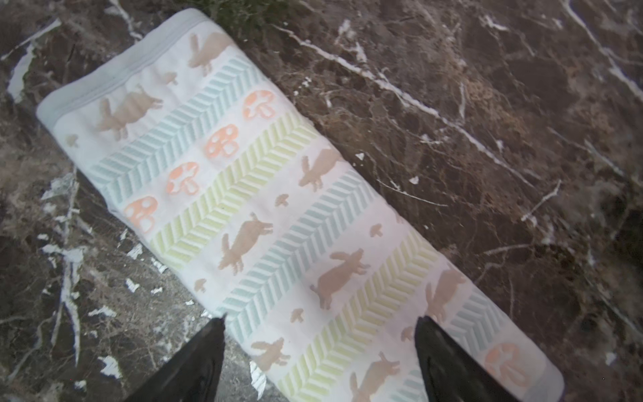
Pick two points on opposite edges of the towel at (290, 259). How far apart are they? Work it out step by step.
Physical span ≈ 13.9 cm
Endpoints: (226, 324), (367, 183)
Apparent span = √((367 − 226)² + (324 − 183)²) = 199 px
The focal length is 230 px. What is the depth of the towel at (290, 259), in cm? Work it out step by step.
Depth = focal length × physical span / apparent span = 230 × 13.9 / 199 = 16.1 cm
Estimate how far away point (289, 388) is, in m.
0.155
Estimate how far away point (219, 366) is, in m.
0.090
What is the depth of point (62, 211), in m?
0.181
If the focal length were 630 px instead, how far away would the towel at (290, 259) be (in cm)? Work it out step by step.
Depth = focal length × physical span / apparent span = 630 × 13.9 / 199 = 44.0 cm
